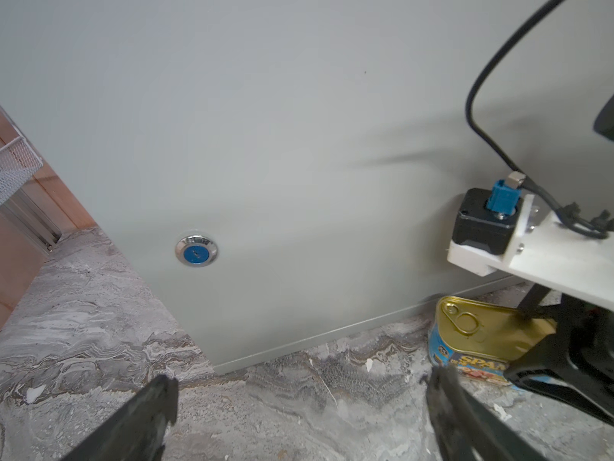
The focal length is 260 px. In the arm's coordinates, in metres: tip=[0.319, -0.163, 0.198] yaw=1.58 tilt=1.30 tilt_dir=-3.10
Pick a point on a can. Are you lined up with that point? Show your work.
Can: at (481, 337)
Spot straight below the gripper: below the image
Offset right in the image ≈ 0.152 m
Offset up in the image ≈ 0.079 m
Image right, in the arm's axes = (cos(yaw), sin(yaw)) = (cos(1.58), sin(1.58)) = (-0.009, 1.000)
Image up, in the arm's axes = (-sin(yaw), cos(yaw)) = (-1.000, -0.009)
Move = offset right × image right + offset up × image up = 0.152 × (-0.009, 1.000) + 0.079 × (-1.000, -0.009) = (-0.080, 0.151) m
Goal = tip + move = (0.319, -0.163) + (-0.080, 0.151) = (0.239, -0.012) m
Length of the move = √((-0.080)² + 0.151²) = 0.171 m
Lined up (within 0.02 m)? 0.171 ≥ 0.02, so no
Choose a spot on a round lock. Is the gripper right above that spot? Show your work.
Round lock: at (197, 250)
Spot straight below the gripper: below the image
Offset right in the image ≈ -0.065 m
Offset up in the image ≈ 0.085 m
Image right, in the arm's axes = (cos(yaw), sin(yaw)) = (cos(1.58), sin(1.58)) = (-0.009, 1.000)
Image up, in the arm's axes = (-sin(yaw), cos(yaw)) = (-1.000, -0.009)
Move = offset right × image right + offset up × image up = -0.065 × (-0.009, 1.000) + 0.085 × (-1.000, -0.009) = (-0.084, -0.066) m
Goal = tip + move = (0.319, -0.163) + (-0.084, -0.066) = (0.235, -0.229) m
Length of the move = √((-0.084)² + (-0.066)²) = 0.107 m
Lined up (within 0.02 m)? 0.107 ≥ 0.02, so no
